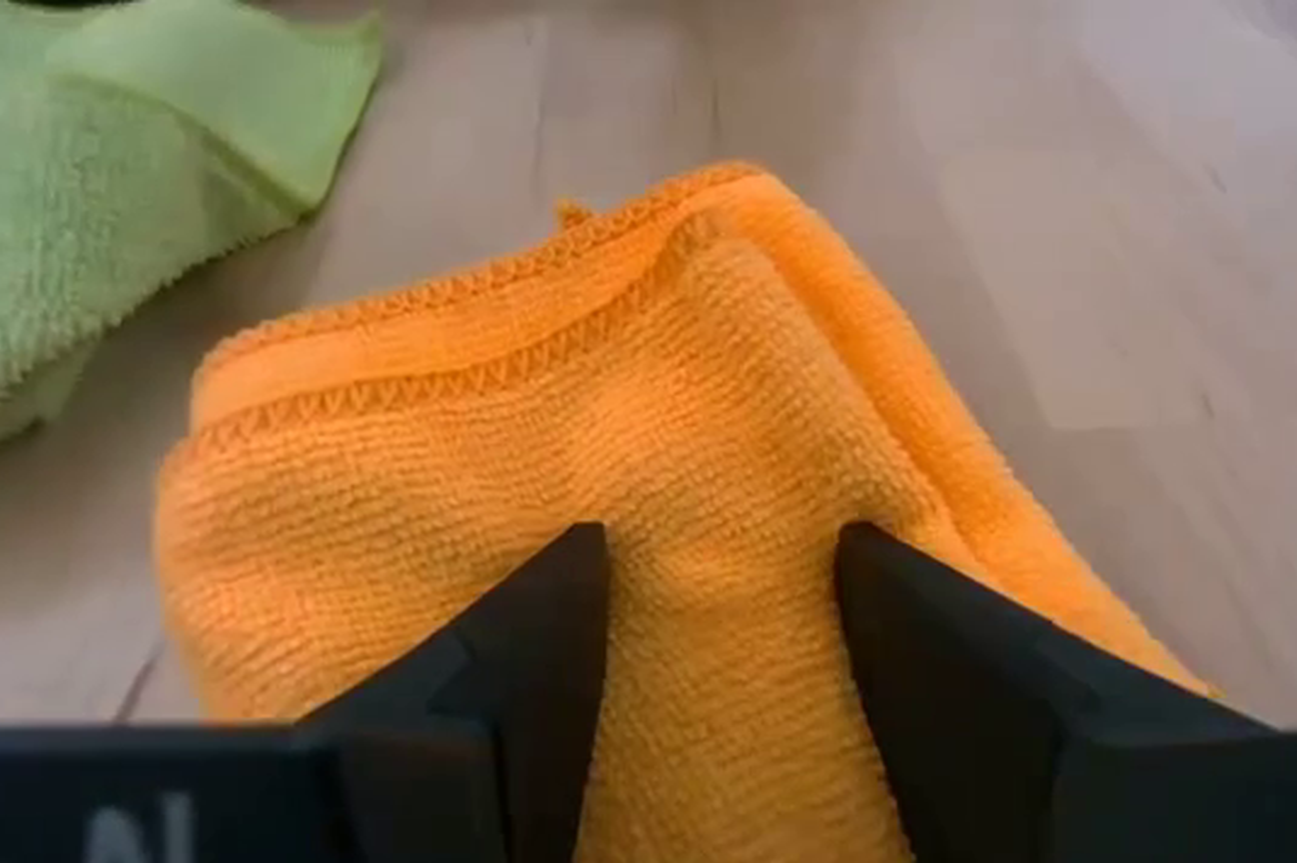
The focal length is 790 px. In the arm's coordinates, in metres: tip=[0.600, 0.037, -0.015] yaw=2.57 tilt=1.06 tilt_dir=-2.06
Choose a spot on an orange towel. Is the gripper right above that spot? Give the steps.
Orange towel: at (667, 379)
Going straight down, the gripper lands at: (737, 571)
Gap right in the picture ≈ -0.008 m
Gap up in the picture ≈ 0.025 m
Picture right, in the arm's axes = (cos(yaw), sin(yaw)) = (cos(2.57), sin(2.57)) = (-0.841, 0.541)
Picture up, in the arm's axes = (-sin(yaw), cos(yaw)) = (-0.541, -0.841)
Move = gap right · picture right + gap up · picture up = -0.008 · (-0.841, 0.541) + 0.025 · (-0.541, -0.841) = (-0.007, -0.025) m
New position = tip + move = (0.600, 0.037) + (-0.007, -0.025) = (0.593, 0.012) m
Distance to move = √((-0.007)² + (-0.025)²) = 0.026 m
Lined up (within 0.02 m)? 0.026 ≥ 0.02, so no
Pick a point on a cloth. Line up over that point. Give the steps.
Cloth: at (117, 141)
Going straight down, the gripper lands at: (737, 571)
Gap right in the picture ≈ -0.117 m
Gap up in the picture ≈ 0.089 m
Picture right, in the arm's axes = (cos(yaw), sin(yaw)) = (cos(2.57), sin(2.57)) = (-0.841, 0.541)
Picture up, in the arm's axes = (-sin(yaw), cos(yaw)) = (-0.541, -0.841)
Move = gap right · picture right + gap up · picture up = -0.117 · (-0.841, 0.541) + 0.089 · (-0.541, -0.841) = (0.050, -0.138) m
New position = tip + move = (0.600, 0.037) + (0.050, -0.138) = (0.650, -0.101) m
Distance to move = √(0.050² + (-0.138)²) = 0.147 m
Already lined up (within 0.02 m)? 0.147 ≥ 0.02, so no
